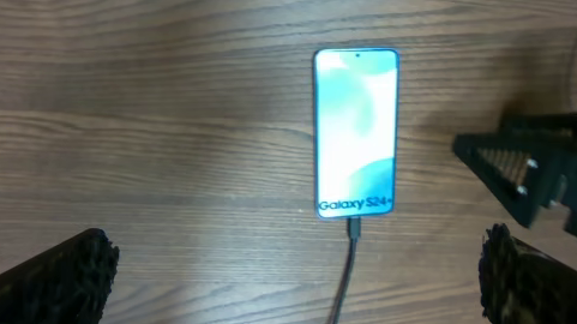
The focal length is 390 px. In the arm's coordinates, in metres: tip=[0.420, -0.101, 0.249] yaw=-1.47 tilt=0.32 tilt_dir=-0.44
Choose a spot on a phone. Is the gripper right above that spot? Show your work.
Phone: at (355, 71)
Going straight down, the gripper lands at: (252, 98)
Offset right in the picture: about 0.090 m
Offset up in the picture: about 0.025 m
Picture right, in the arm's axes = (cos(yaw), sin(yaw)) = (cos(-1.47), sin(-1.47)) = (0.101, -0.995)
Picture up, in the arm's axes = (-sin(yaw), cos(yaw)) = (0.995, 0.101)
Move = offset right * picture right + offset up * picture up = 0.090 * (0.101, -0.995) + 0.025 * (0.995, 0.101) = (0.034, -0.087) m
Goal = tip + move = (0.420, -0.101) + (0.034, -0.087) = (0.454, -0.188) m
Length of the move = sqrt(0.034^2 + (-0.087)^2) = 0.093 m
Lined up (within 0.02 m)? 0.093 >= 0.02, so no
